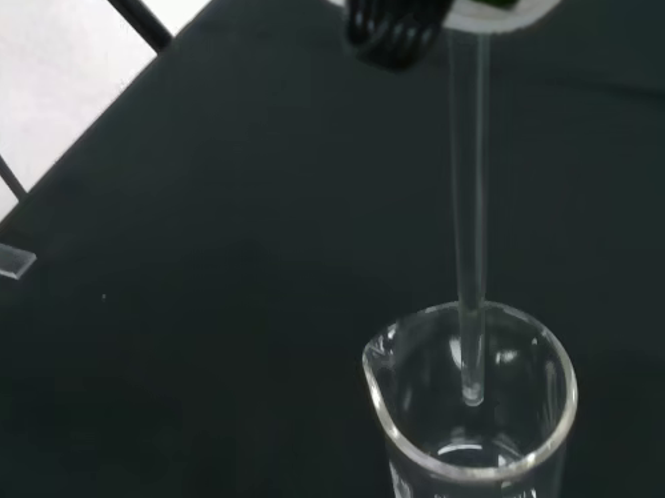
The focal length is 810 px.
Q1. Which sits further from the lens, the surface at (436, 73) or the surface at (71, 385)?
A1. surface at (436, 73)

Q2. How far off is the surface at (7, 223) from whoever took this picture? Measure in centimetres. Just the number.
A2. 49.9

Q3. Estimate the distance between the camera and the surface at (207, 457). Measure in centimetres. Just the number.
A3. 37.6

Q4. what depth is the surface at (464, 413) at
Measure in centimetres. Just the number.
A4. 32.7

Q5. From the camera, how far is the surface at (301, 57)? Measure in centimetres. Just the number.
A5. 57.2

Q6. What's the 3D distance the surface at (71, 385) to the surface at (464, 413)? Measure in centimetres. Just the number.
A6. 20.2

